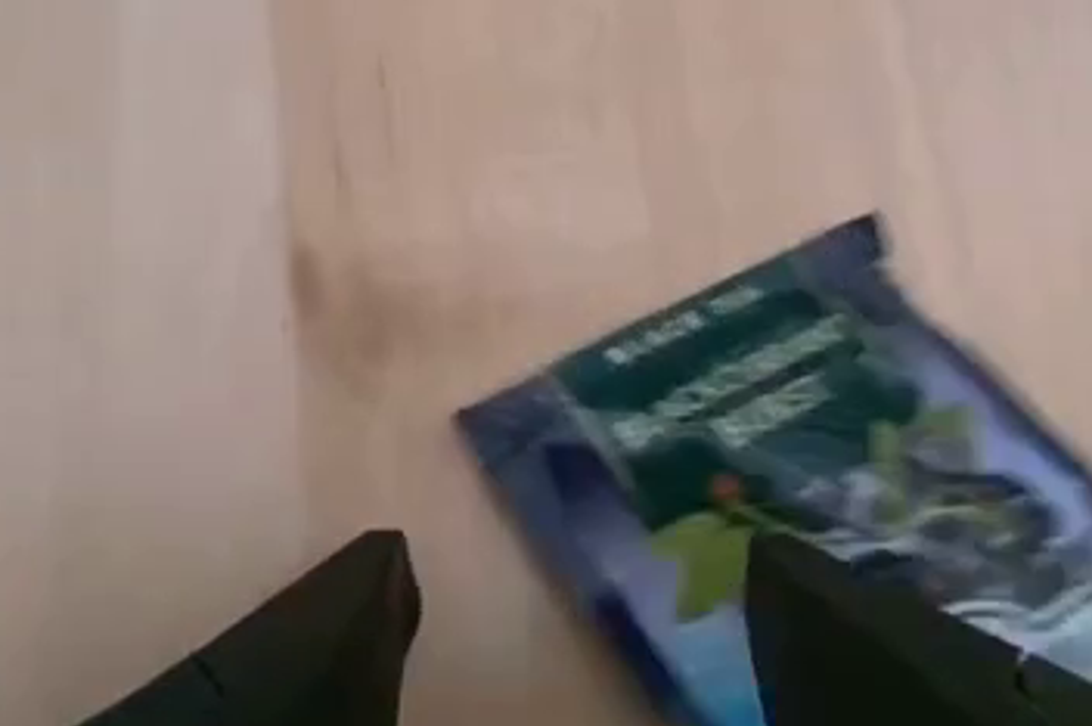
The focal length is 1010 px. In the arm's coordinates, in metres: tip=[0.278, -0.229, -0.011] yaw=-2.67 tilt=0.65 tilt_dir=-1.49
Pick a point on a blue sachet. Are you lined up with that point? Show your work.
Blue sachet: at (851, 510)
Where the gripper would land if it went straight down: (578, 584)
Gap right in the image ≈ 0.026 m
Gap up in the image ≈ 0.008 m
Image right, in the arm's axes = (cos(yaw), sin(yaw)) = (cos(-2.67), sin(-2.67)) = (-0.891, -0.454)
Image up, in the arm's axes = (-sin(yaw), cos(yaw)) = (0.454, -0.891)
Move = gap right × image right + gap up × image up = 0.026 × (-0.891, -0.454) + 0.008 × (0.454, -0.891) = (-0.020, -0.019) m
New position = tip + move = (0.278, -0.229) + (-0.020, -0.019) = (0.258, -0.248) m
Distance to move = √((-0.020)² + (-0.019)²) = 0.028 m
Lined up (within 0.02 m)? 0.028 ≥ 0.02, so no
